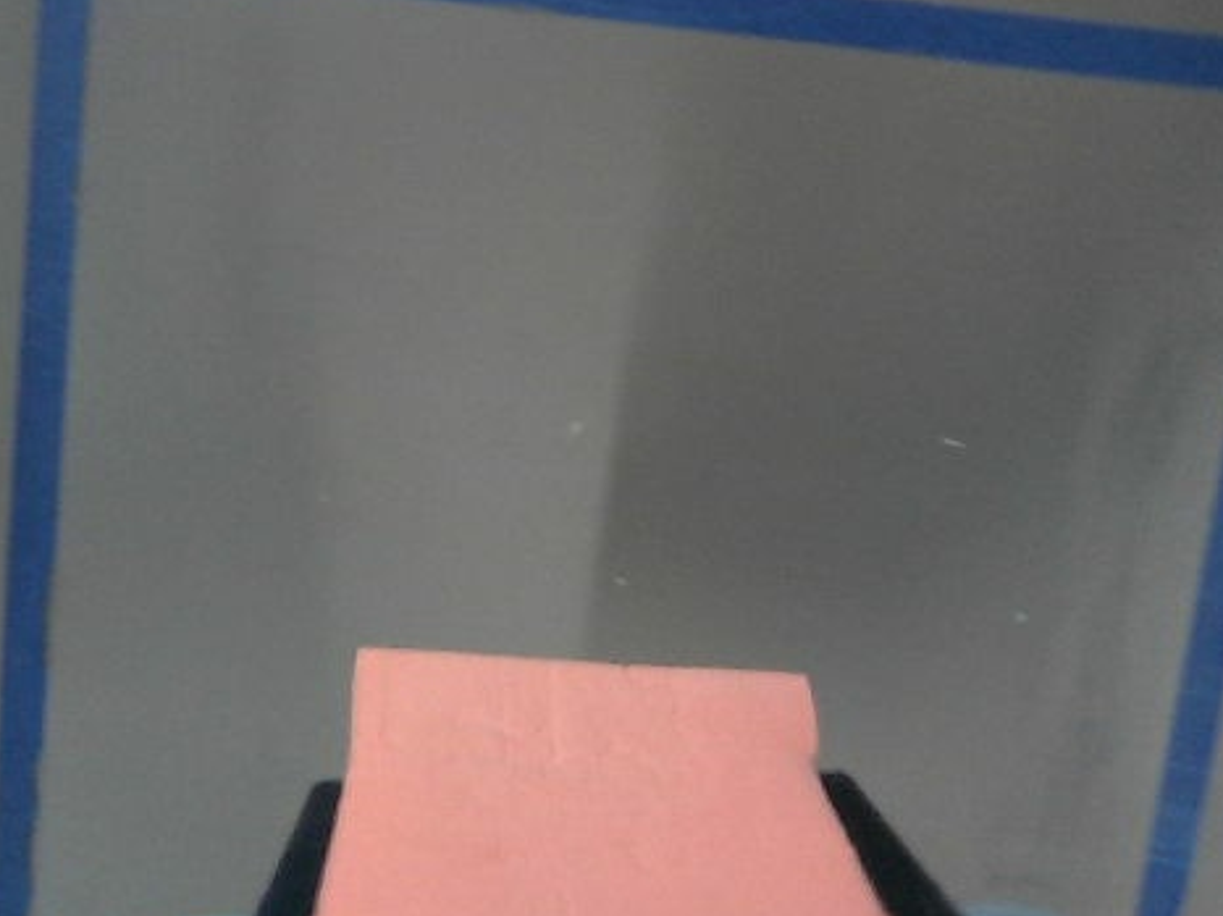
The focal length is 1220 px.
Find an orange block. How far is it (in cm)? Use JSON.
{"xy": [578, 843], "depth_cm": 13.1}
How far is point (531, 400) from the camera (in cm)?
24.5
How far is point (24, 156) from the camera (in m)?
0.238
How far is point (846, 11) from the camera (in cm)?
23.4
